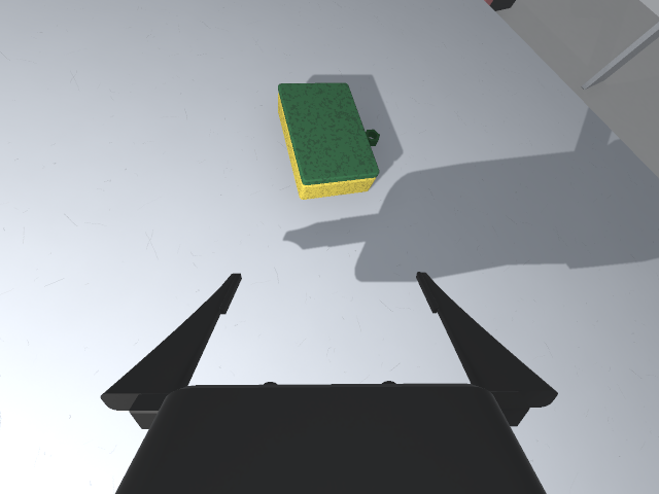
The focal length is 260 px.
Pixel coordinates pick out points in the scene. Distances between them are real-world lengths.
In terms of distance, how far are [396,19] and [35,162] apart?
0.373 meters

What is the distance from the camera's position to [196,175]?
7.59 inches

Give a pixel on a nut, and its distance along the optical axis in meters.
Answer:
[374, 136], 0.236 meters

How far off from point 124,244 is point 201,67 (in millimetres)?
167

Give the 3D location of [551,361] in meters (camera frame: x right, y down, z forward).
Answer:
(0.167, 0.087, 0.198)

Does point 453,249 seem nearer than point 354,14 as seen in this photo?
Yes

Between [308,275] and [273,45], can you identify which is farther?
[273,45]

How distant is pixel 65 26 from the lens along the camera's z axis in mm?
215

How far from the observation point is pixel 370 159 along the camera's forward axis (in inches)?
7.71

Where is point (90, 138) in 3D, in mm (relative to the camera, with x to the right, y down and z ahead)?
(-170, -77, 187)

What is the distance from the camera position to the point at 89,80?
20.2cm

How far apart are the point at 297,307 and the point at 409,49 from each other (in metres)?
0.308

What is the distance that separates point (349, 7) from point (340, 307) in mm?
337

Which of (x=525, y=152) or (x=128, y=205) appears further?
(x=525, y=152)

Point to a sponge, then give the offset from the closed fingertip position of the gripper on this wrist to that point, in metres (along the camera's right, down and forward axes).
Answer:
(325, 140), offset (-0.002, -0.094, 0.045)

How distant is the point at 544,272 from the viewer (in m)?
0.226

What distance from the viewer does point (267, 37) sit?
0.257 metres

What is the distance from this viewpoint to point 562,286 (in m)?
0.224

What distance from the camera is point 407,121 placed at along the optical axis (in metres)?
0.255
